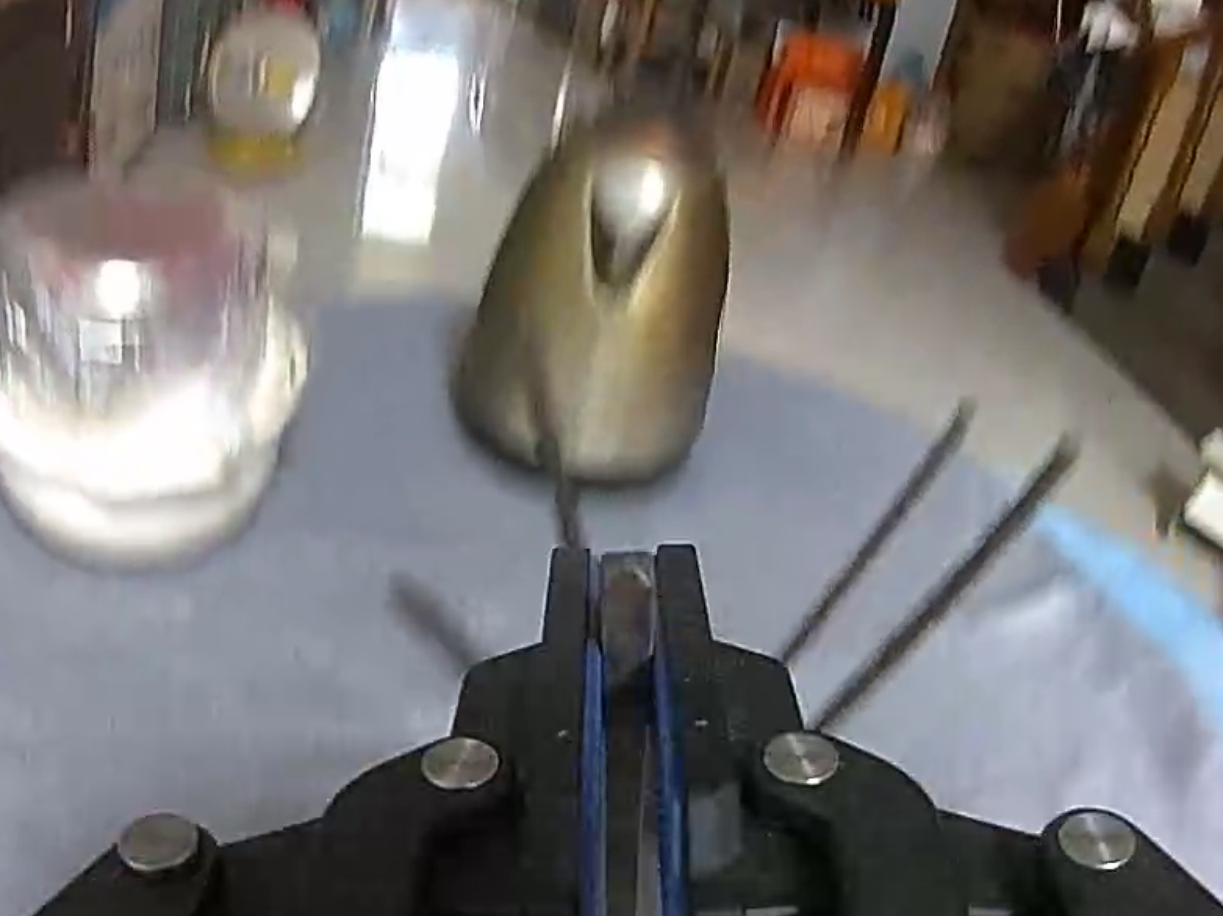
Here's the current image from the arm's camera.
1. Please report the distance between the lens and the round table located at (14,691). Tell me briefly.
The depth is 33.5 cm.
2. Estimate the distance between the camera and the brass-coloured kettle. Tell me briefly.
It's 54.0 cm away.
